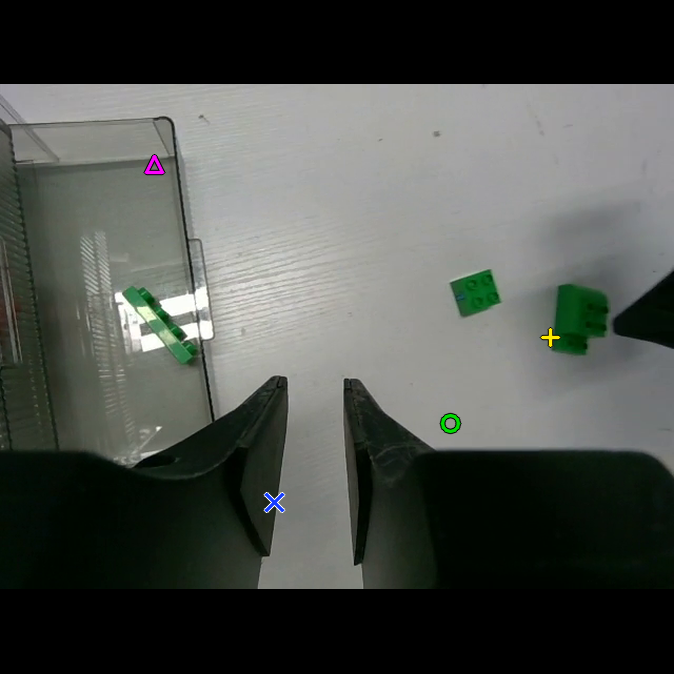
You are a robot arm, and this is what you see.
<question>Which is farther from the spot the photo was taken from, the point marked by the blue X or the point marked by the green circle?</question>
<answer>the point marked by the green circle</answer>
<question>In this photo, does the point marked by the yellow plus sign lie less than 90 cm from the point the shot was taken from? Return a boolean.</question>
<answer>true</answer>
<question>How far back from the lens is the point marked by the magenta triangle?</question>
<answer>around 32.4 cm</answer>
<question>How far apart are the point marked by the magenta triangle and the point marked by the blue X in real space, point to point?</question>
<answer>around 30.2 cm</answer>
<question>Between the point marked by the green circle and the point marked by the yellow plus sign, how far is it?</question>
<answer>around 13.1 cm</answer>
